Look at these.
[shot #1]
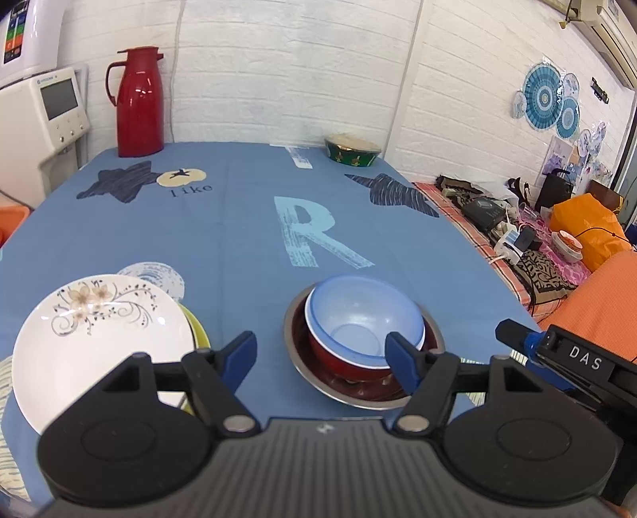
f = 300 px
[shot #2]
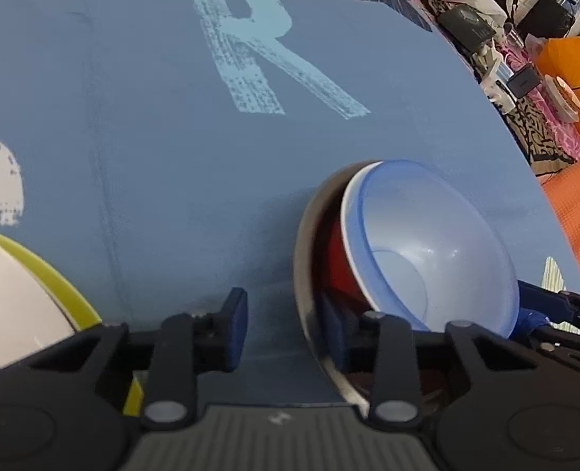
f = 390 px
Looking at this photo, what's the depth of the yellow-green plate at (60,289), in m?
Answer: about 0.130m
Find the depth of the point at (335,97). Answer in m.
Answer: about 0.290m
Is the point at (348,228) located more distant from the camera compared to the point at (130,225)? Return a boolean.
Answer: false
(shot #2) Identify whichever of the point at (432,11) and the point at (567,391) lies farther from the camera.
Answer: the point at (432,11)
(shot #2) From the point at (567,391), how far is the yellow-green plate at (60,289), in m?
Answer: about 0.157m
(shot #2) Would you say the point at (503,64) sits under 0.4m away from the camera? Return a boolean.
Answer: false
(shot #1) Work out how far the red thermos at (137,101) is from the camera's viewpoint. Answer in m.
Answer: about 0.541m
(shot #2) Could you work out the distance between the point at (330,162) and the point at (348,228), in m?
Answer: about 0.115m
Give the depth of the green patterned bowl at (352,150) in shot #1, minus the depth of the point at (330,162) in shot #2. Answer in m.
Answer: 0.475m
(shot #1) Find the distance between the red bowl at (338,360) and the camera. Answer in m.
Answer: about 0.220m
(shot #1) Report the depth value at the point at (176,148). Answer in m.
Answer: about 0.686m
